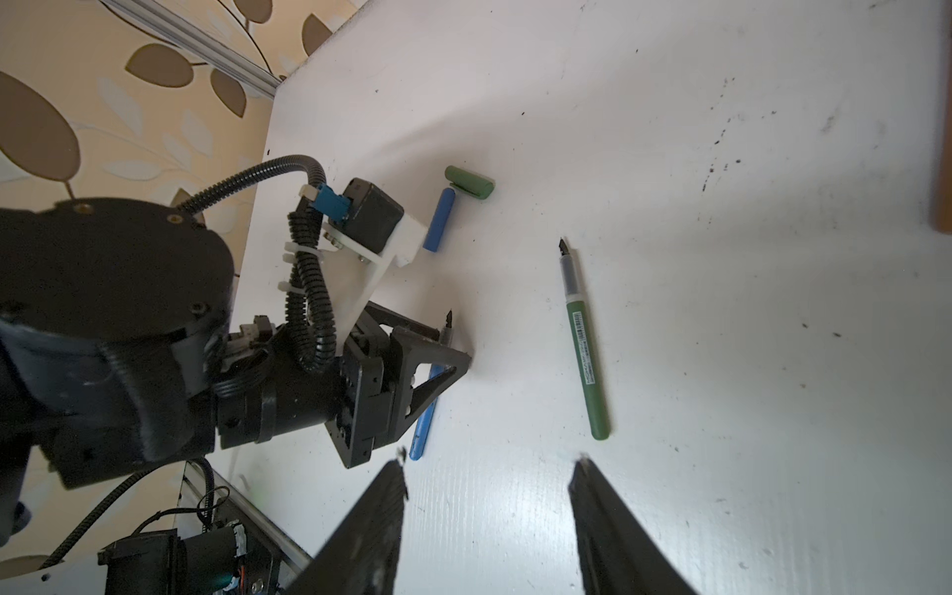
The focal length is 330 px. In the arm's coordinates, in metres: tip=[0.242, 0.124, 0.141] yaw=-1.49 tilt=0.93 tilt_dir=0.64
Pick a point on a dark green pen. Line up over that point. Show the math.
Dark green pen: at (581, 340)
Spot straight below the gripper: (612, 432)
Offset right in the picture ≈ -0.011 m
Offset up in the picture ≈ 0.050 m
Picture right, in the arm's axes = (cos(yaw), sin(yaw)) = (cos(-1.49), sin(-1.49)) = (0.081, -0.997)
Picture up, in the arm's axes = (-sin(yaw), cos(yaw)) = (0.997, 0.081)
Move = offset right * picture right + offset up * picture up = -0.011 * (0.081, -0.997) + 0.050 * (0.997, 0.081) = (0.049, 0.015) m
New position = tip + move = (0.242, 0.124) + (0.049, 0.015) = (0.291, 0.139) m
Distance to move = sqrt(0.049^2 + 0.015^2) = 0.051 m
Lined up before moving (within 0.02 m)? 0.051 >= 0.02, so no
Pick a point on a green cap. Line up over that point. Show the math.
Green cap: at (470, 181)
Spot straight below the gripper: (612, 432)
Offset right in the picture ≈ -0.100 m
Offset up in the picture ≈ 0.190 m
Picture right, in the arm's axes = (cos(yaw), sin(yaw)) = (cos(-1.49), sin(-1.49)) = (0.081, -0.997)
Picture up, in the arm's axes = (-sin(yaw), cos(yaw)) = (0.997, 0.081)
Move = offset right * picture right + offset up * picture up = -0.100 * (0.081, -0.997) + 0.190 * (0.997, 0.081) = (0.181, 0.115) m
New position = tip + move = (0.242, 0.124) + (0.181, 0.115) = (0.423, 0.239) m
Distance to move = sqrt(0.181^2 + 0.115^2) = 0.214 m
Lined up before moving (within 0.02 m)? 0.214 >= 0.02, so no
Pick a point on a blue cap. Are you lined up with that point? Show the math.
Blue cap: at (439, 218)
Spot straight below the gripper: (612, 432)
Offset right in the picture ≈ -0.139 m
Offset up in the picture ≈ 0.169 m
Picture right, in the arm's axes = (cos(yaw), sin(yaw)) = (cos(-1.49), sin(-1.49)) = (0.081, -0.997)
Picture up, in the arm's axes = (-sin(yaw), cos(yaw)) = (0.997, 0.081)
Move = offset right * picture right + offset up * picture up = -0.139 * (0.081, -0.997) + 0.169 * (0.997, 0.081) = (0.157, 0.152) m
New position = tip + move = (0.242, 0.124) + (0.157, 0.152) = (0.399, 0.276) m
Distance to move = sqrt(0.157^2 + 0.152^2) = 0.219 m
Lined up (within 0.02 m)? 0.219 >= 0.02, so no
